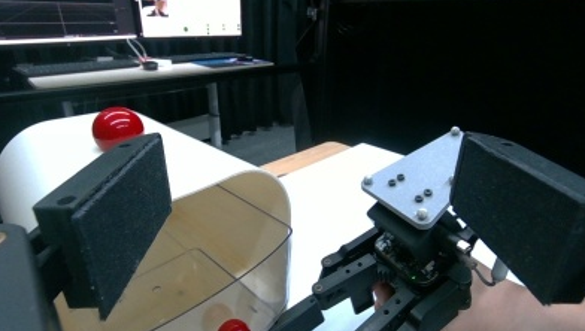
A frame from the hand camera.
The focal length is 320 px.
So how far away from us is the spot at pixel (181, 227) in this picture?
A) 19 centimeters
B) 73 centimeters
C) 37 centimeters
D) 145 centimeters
C
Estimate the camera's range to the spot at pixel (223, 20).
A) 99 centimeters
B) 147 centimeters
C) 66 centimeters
B
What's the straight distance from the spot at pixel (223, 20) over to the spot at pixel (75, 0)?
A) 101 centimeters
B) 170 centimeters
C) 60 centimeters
C
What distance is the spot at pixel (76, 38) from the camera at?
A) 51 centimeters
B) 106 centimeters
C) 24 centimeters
B
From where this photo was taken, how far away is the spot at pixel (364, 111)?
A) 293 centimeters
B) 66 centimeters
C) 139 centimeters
C
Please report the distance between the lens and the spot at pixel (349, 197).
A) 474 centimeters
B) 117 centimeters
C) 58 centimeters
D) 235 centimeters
C
